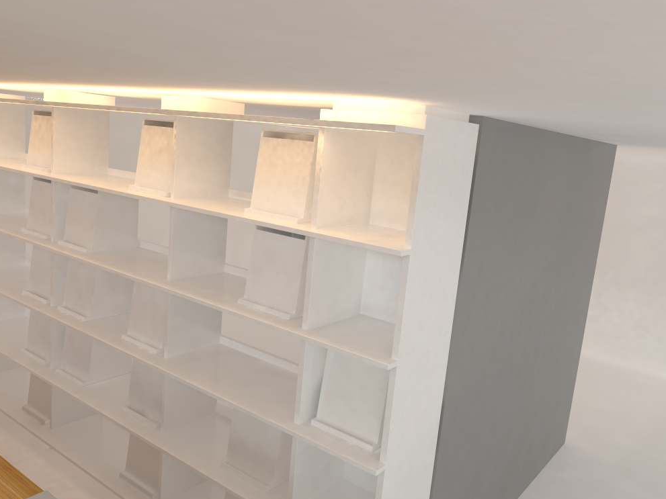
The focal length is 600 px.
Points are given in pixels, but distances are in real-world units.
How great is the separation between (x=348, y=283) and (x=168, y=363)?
855mm

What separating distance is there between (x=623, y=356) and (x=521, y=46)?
528 cm

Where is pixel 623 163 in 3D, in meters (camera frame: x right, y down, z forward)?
(2.47, -0.73, 5.09)

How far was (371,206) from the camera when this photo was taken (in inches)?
82.2

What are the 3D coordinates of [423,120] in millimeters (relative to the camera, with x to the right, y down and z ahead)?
(244, -346, 1602)

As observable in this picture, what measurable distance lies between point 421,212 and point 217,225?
112cm

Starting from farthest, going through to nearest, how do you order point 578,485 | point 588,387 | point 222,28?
1. point 588,387
2. point 578,485
3. point 222,28

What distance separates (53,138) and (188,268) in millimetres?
1014

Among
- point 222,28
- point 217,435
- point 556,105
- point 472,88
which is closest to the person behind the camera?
point 222,28

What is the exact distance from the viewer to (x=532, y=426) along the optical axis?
3.02 meters

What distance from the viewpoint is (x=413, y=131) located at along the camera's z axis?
156 cm

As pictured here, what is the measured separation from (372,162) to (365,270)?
384 millimetres

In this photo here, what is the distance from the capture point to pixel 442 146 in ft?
5.58

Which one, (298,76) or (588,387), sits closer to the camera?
(298,76)

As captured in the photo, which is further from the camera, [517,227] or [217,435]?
[217,435]

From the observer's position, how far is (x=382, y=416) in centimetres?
186

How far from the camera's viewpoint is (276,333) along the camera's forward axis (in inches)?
206

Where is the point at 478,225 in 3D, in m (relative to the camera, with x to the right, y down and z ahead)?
(0.49, -0.08, 2.00)

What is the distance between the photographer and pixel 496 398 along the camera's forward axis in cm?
249

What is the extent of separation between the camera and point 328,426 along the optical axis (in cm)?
194

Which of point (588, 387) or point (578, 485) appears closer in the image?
point (578, 485)

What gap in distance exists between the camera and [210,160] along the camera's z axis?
243cm

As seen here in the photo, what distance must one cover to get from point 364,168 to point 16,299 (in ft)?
6.70
